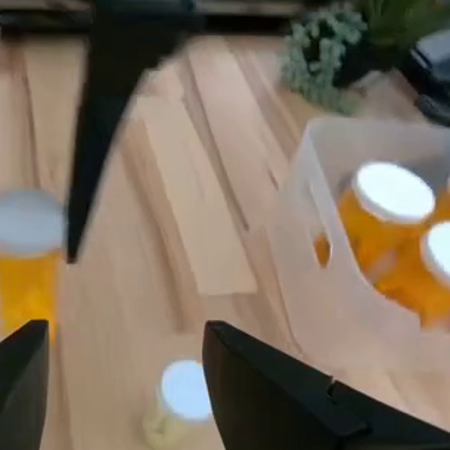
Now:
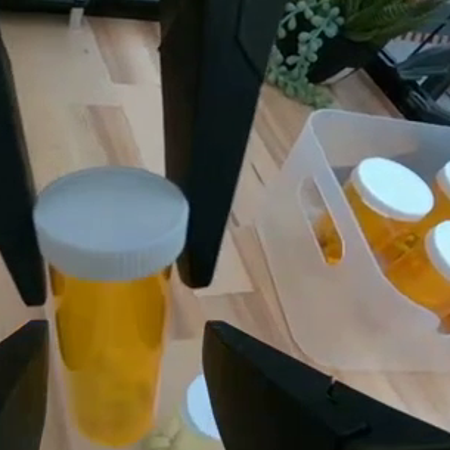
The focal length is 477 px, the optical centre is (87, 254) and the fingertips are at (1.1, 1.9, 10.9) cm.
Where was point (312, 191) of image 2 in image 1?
[308, 195]
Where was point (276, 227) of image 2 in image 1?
[282, 231]
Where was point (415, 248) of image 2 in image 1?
[411, 251]
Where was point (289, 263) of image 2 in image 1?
[293, 265]
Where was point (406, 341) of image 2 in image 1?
[396, 341]
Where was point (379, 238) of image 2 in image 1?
[377, 240]
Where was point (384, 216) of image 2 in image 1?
[382, 219]
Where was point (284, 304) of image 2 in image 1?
[286, 304]
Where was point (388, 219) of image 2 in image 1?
[386, 222]
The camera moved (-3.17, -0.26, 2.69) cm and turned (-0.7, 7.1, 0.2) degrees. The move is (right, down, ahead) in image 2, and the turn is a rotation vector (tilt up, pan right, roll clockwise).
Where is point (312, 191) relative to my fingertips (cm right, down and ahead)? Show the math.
Same point in image 1: (308, 195)
Lens distortion: small
Corrected for the turn = (308, 195) rotated by (0.7, -7.1, -0.2) degrees = (240, 191)
Parallax in x = 240 - 312 = -72 px
Pixels from centre = 240 - 87 = 153 px
Depth = (focal length · move right - pixels from centre · move ahead) / parallax = (477 · (-3.17) - 153 · 2.69) / (-72) = (-1512.09 - 411.57) / (-72) = -1923.66 / (-72) = 26.7 cm
Right of the camera = (x - centre x) · depth / focal length = (312 - 87) · 26.7 / 477 = 12.6 cm
Down from the camera = (y - centre y) · depth / focal length = (191 - 254) · 26.7 / 477 = -3.5 cm
From the fingertips = (right, down, depth) - fingertips = (12.6, -3.5, 26.7) - (1.1, 1.9, 10.9) = (11.5, -5.4, 15.8) cm
Between the fingers? no
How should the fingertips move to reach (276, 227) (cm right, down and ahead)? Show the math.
Same point in image 1: (282, 231)
Lens distortion: small
Corrected for the turn = (282, 231) rotated by (0.7, -7.1, -0.2) degrees = (216, 226)
Parallax in x = 216 - 276 = -60 px
Pixels from centre = 216 - 87 = 129 px
Depth = (focal length · move right - pixels from centre · move ahead) / parallax = (477 · (-3.17) - 129 · 2.69) / (-60) = (-1512.09 - 347.01) / (-60) = -1859.1 / (-60) = 31.0 cm
Right of the camera = (x - centre x) · depth / focal length = (276 - 87) · 31.0 / 477 = 12.3 cm
Down from the camera = (y - centre y) · depth / focal length = (227 - 254) · 31.0 / 477 = -1.8 cm
From the fingertips = (right, down, depth) - fingertips = (12.3, -1.8, 31.0) - (1.1, 1.9, 10.9) = (11.2, -3.7, 20.1) cm
Between the fingers? no
